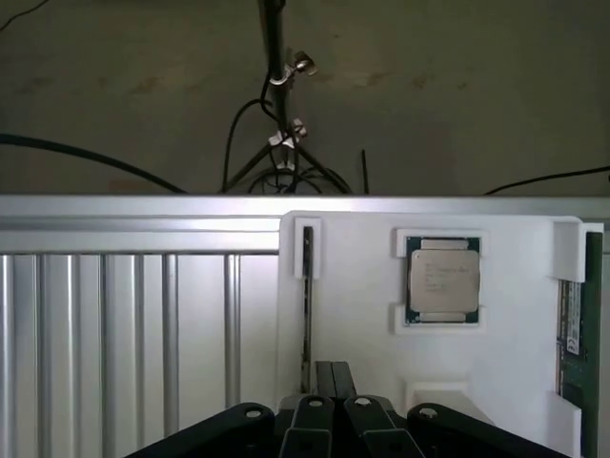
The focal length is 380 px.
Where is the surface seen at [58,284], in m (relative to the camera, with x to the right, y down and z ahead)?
(-0.157, 0.033, 0.238)

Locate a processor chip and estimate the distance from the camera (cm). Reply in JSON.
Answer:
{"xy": [443, 279], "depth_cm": 22.4}

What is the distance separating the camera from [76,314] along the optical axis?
0.781ft

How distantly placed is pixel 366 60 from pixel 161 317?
1.077 m

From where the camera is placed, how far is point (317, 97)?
43.38 inches

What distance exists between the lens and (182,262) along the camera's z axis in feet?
0.791

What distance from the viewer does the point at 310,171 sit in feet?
3.399

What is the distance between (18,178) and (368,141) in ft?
3.325

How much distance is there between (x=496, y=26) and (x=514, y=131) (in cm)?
32.8

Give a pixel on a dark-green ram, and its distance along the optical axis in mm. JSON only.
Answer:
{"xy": [574, 329], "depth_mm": 228}

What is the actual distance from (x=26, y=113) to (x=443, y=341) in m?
1.282

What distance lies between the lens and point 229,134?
1083 millimetres

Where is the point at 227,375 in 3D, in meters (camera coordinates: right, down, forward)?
(-0.050, 0.092, 0.242)

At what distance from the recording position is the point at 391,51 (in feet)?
3.662

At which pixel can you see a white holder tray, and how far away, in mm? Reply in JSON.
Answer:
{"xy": [362, 315], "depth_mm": 235}

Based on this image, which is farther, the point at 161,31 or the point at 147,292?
the point at 161,31

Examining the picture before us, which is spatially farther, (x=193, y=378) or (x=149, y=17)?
(x=149, y=17)

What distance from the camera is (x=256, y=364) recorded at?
0.242m

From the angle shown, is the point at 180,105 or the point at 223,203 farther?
the point at 180,105

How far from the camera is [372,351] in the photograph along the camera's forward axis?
23.5 centimetres

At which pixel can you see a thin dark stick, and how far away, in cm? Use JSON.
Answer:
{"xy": [306, 305], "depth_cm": 22.0}
